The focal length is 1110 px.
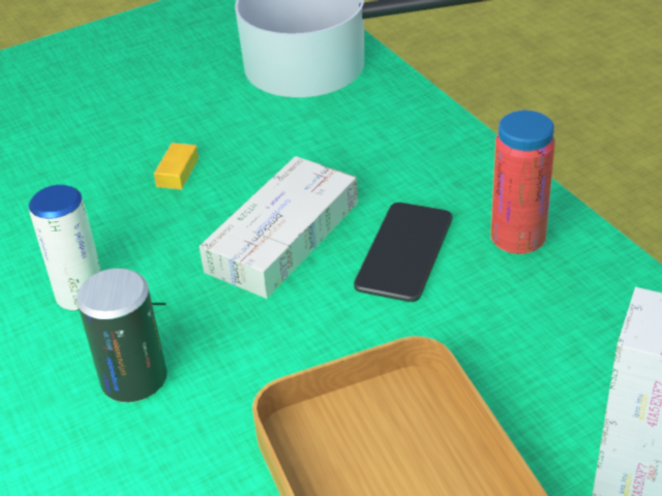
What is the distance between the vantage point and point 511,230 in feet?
3.846

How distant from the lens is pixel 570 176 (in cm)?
273.4

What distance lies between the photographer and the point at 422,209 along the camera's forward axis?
1252mm

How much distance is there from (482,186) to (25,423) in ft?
1.893

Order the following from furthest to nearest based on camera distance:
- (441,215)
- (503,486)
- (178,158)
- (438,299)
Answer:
(178,158)
(441,215)
(438,299)
(503,486)

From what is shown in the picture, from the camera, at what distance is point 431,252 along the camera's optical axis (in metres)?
1.195

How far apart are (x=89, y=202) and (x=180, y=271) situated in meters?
0.178

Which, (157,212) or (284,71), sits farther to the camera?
(284,71)

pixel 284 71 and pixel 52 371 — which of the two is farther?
pixel 284 71

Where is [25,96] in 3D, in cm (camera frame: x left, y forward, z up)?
(41.3, 149.3, 20.5)

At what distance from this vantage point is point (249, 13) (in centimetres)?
151.0

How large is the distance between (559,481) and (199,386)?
1.156 ft

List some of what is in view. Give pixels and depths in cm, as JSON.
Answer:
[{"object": "phone", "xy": [403, 252], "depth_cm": 119.8}, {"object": "jar", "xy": [522, 181], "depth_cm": 112.6}, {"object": "box", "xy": [279, 226], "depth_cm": 119.3}, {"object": "can", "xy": [122, 335], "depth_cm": 100.2}]

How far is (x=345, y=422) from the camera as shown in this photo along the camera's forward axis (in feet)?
3.378

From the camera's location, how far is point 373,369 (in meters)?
1.062

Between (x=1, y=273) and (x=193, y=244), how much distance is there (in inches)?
8.40

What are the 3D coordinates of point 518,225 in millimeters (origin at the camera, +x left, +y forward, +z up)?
(-198, 1165, 23)

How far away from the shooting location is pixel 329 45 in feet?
4.638
